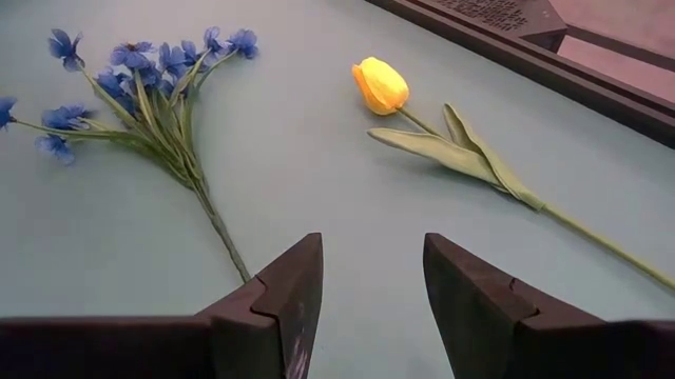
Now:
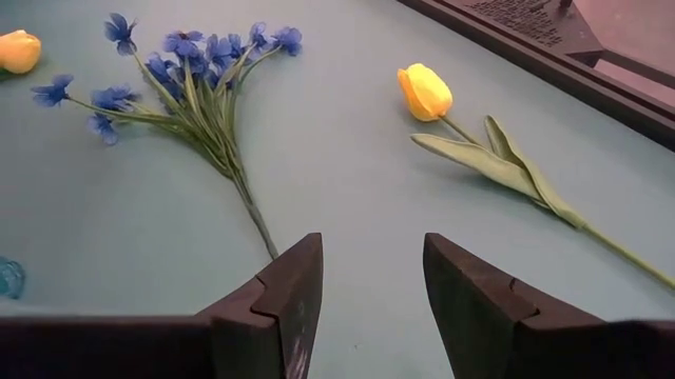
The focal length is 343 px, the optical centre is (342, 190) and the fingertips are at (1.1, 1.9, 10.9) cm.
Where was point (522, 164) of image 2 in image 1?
[480, 151]
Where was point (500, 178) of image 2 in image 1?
[459, 166]
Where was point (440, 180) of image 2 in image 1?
[401, 173]
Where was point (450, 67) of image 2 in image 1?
[405, 59]
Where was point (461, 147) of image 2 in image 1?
[418, 139]
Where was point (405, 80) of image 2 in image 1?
[359, 75]
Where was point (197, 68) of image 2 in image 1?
[150, 80]
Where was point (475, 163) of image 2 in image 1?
[433, 153]
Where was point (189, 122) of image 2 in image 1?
[145, 135]
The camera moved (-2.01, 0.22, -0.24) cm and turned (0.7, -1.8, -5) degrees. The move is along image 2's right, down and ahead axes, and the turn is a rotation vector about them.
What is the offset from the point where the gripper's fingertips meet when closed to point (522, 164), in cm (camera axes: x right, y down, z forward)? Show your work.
Match in image 1: (480, 151)
Lens distortion: small
Corrected for the turn = (480, 151) rotated by (-0.7, 1.8, 5) degrees = (495, 168)
Shift in x = 495 - 522 = -27 px
Pixels from centre = 495 - 342 = 153 px
Depth = (focal length * move right - pixels from centre * move ahead) / shift = (343 * (-2.01) - 153 * (-0.24)) / (-27) = (-689.43 - (-36.72)) / (-27) = -652.71 / (-27) = 24.2 cm
Right of the camera ~ 12.9 cm
Down from the camera ~ -1.9 cm
Offset = (right, down, depth) - fingertips = (12.9, -1.9, 24.2) - (1.1, 1.9, 10.9) = (11.8, -3.8, 13.3) cm
Is that point where the fingertips would close? no
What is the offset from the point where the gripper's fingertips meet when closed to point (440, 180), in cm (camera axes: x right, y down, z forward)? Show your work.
Match in image 1: (401, 173)
Lens distortion: small
Corrected for the turn = (401, 173) rotated by (-0.7, 1.8, 5) degrees = (413, 183)
Shift in x = 413 - 440 = -27 px
Pixels from centre = 413 - 342 = 71 px
Depth = (focal length * move right - pixels from centre * move ahead) / shift = (343 * (-2.01) - 71 * (-0.24)) / (-27) = (-689.43 - (-17.04)) / (-27) = -672.39 / (-27) = 24.9 cm
Right of the camera = (x - centre x) * depth / focal length = (440 - 342) * 24.9 / 343 = 7.1 cm
Down from the camera = (y - centre y) * depth / focal length = (180 - 190) * 24.9 / 343 = -0.7 cm
Offset = (right, down, depth) - fingertips = (7.1, -0.7, 24.9) - (1.1, 1.9, 10.9) = (6.0, -2.6, 14.0) cm
Is that point where the fingertips would close? no
